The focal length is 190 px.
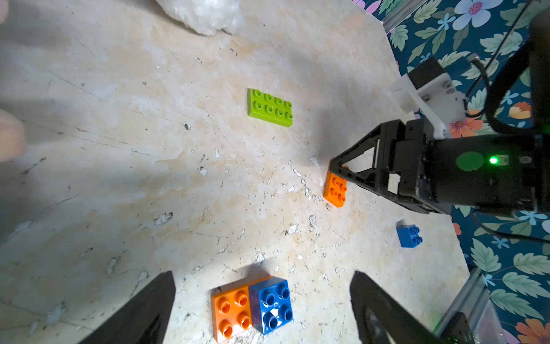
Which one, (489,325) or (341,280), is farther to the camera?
(489,325)

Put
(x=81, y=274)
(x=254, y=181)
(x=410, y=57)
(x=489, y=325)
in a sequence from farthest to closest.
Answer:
(x=410, y=57) > (x=489, y=325) > (x=254, y=181) > (x=81, y=274)

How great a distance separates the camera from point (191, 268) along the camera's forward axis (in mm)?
166

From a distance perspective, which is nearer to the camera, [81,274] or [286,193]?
[81,274]

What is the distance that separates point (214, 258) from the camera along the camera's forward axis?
0.177 metres

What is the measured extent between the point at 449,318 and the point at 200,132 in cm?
54.8

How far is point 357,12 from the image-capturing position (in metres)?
0.524

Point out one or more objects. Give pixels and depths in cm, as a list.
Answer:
- orange brick (231,309): 16.5 cm
- blue square (272,302): 16.3 cm

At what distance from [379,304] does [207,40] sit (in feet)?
0.913

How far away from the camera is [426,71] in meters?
0.190

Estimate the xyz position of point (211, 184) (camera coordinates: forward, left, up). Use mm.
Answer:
(192, 54, -11)

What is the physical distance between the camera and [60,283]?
0.124 meters

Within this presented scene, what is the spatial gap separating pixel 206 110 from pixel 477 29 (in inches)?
28.59

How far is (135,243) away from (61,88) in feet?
0.415

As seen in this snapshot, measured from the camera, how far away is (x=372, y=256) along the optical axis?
0.969 ft

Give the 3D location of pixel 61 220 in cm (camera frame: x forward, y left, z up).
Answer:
(13.2, 14.0, -3.0)

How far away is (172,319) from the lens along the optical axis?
150 millimetres

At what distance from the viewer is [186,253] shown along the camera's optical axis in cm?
16.6
